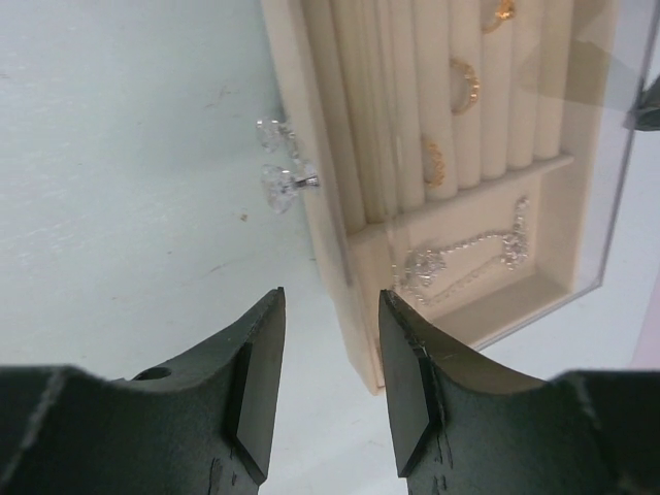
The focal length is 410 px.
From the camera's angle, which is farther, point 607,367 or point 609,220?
point 607,367

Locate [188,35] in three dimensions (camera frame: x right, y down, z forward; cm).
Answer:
(-6.9, -10.1, 18.7)

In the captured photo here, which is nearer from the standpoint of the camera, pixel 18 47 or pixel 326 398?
pixel 18 47

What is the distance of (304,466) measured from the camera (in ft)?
1.195

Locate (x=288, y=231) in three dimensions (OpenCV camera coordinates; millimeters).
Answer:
(-29, -12, 256)

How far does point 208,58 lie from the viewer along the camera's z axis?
19.6cm

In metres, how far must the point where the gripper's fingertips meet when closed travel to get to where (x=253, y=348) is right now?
0.062

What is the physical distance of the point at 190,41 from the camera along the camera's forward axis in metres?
0.189

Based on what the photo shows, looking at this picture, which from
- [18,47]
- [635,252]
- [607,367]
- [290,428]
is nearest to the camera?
[18,47]

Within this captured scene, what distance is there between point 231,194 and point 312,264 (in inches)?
2.98

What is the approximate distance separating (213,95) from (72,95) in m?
0.062

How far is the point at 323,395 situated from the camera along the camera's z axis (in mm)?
334

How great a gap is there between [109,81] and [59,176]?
0.049 m

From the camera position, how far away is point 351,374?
33.8cm

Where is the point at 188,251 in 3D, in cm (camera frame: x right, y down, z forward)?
(-8.4, 0.1, 23.1)

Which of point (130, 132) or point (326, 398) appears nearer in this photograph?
point (130, 132)

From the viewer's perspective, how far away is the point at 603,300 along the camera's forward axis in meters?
0.460

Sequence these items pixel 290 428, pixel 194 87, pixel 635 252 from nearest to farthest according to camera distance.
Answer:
pixel 194 87 < pixel 290 428 < pixel 635 252

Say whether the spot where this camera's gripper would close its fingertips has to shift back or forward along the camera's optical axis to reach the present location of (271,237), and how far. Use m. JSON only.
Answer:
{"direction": "forward", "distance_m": 0.103}

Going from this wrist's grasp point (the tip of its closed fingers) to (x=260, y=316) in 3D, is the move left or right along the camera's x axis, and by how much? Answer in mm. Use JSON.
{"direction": "left", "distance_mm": 19}

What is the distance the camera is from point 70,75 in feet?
0.552

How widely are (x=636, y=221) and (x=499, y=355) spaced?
0.660 ft

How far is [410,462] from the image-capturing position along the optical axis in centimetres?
8.9

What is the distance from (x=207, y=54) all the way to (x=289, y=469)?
1.099 ft

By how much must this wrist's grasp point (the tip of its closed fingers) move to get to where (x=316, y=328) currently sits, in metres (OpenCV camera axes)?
(-0.013, 0.041, 0.151)

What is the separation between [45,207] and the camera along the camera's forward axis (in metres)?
0.186

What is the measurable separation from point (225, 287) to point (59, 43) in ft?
0.477
